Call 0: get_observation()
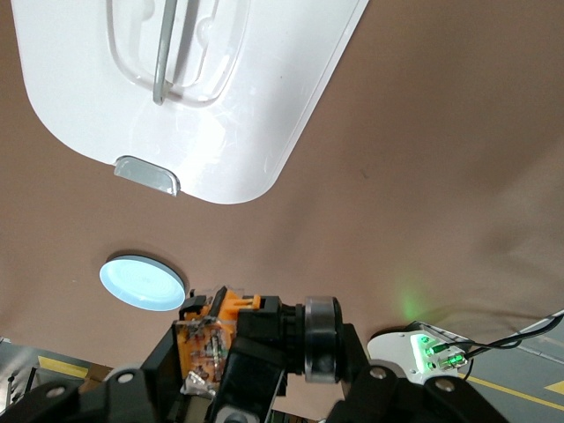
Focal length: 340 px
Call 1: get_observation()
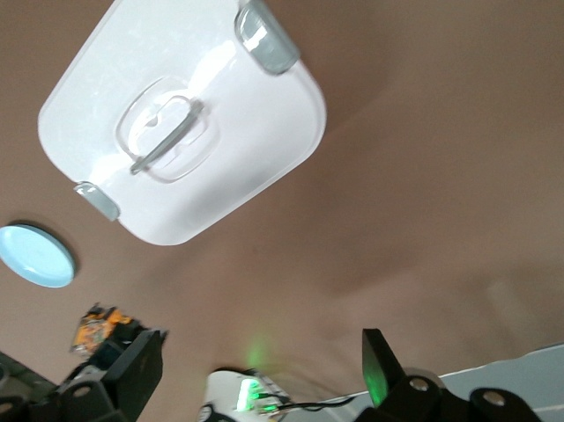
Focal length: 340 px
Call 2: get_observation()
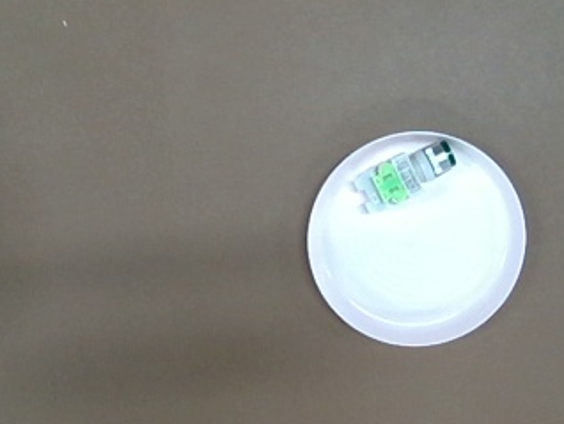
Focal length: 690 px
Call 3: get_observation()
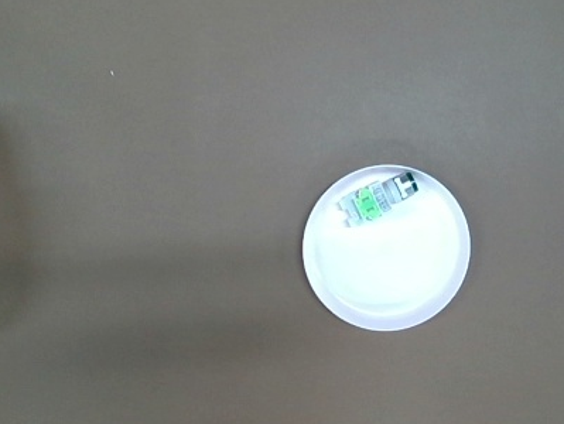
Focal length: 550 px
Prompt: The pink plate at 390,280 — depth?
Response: 61.0 cm

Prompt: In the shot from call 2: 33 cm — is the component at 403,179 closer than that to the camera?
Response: No

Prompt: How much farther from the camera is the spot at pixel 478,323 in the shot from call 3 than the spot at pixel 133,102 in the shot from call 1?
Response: 22.9 cm

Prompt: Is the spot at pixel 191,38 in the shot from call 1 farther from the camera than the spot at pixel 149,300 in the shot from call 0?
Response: No

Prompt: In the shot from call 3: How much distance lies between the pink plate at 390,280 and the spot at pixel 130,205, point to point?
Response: 30.4 cm

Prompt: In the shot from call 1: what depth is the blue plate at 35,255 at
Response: 80.2 cm

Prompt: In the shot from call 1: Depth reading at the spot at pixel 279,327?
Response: 79.3 cm

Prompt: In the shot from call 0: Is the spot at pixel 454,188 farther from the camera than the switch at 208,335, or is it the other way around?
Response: The spot at pixel 454,188

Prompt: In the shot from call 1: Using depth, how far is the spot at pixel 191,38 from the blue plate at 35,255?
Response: 74.1 cm

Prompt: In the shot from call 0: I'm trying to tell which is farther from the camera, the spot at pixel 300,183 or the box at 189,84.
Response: The spot at pixel 300,183

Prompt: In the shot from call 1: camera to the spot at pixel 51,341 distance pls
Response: 102.7 cm

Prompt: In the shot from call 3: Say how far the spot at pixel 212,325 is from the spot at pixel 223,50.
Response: 30.6 cm

